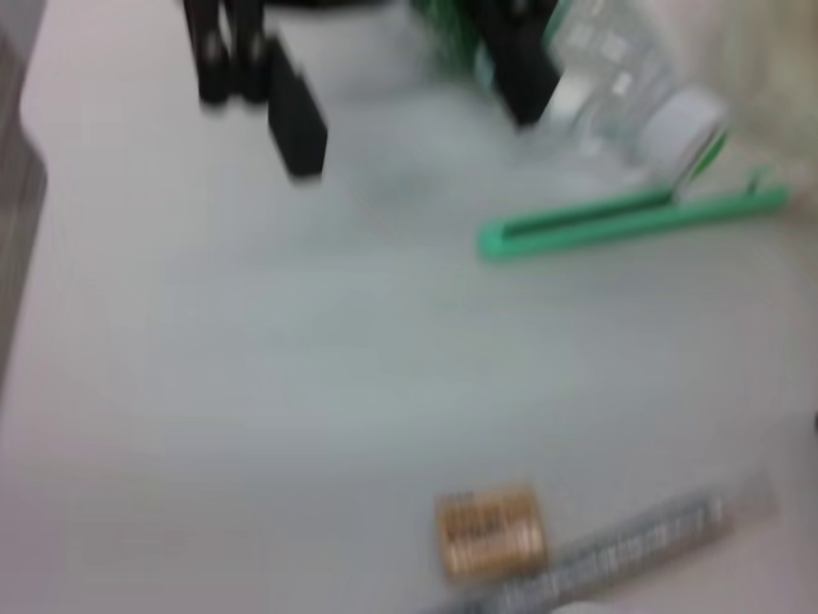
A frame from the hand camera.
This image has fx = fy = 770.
Is the eraser @ <488, 530> nearer the camera than the bottle @ <614, 70>, or is it the reverse?
the eraser
What's the minimum gripper opening that fits around the eraser @ <488, 530>? Use inches.
1.3 in
Next: the green art knife @ <633, 218> or the grey glue stick @ <614, 551>, which is closer to the camera?
the grey glue stick
